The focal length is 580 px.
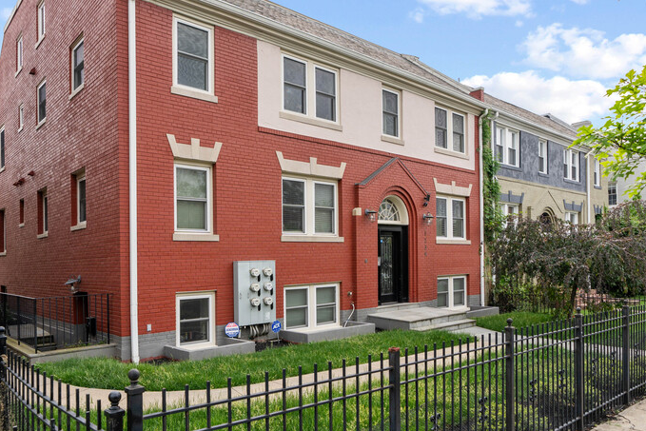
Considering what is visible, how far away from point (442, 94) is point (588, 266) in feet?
21.6

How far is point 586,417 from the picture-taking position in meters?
7.51

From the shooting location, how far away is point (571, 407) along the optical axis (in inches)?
287

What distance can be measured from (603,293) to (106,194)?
14.4 metres

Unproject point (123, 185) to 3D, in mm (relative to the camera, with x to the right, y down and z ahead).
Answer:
(-3864, -590, 10935)

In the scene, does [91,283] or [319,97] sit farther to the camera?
[319,97]

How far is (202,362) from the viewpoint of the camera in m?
10.4

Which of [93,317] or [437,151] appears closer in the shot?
[93,317]

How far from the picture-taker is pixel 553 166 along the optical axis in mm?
26328

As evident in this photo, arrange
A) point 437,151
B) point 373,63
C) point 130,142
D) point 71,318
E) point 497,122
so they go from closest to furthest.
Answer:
point 130,142, point 71,318, point 373,63, point 437,151, point 497,122

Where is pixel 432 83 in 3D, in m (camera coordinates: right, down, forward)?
(3.28, -4.04, 17.92)

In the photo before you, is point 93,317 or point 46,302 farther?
point 46,302

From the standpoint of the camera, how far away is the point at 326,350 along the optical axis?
11475 mm

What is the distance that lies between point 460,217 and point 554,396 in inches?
527

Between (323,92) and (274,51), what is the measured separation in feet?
6.20

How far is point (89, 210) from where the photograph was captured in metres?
12.2

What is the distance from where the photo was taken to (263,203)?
13.2 meters

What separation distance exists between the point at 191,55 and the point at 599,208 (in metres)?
25.6

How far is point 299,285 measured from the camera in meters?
14.0

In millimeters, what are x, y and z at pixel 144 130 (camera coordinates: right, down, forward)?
(-3516, -1665, 11096)

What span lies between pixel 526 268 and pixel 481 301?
12.4ft

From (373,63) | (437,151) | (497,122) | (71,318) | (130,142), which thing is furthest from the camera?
(497,122)

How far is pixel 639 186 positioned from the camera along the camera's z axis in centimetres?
1067
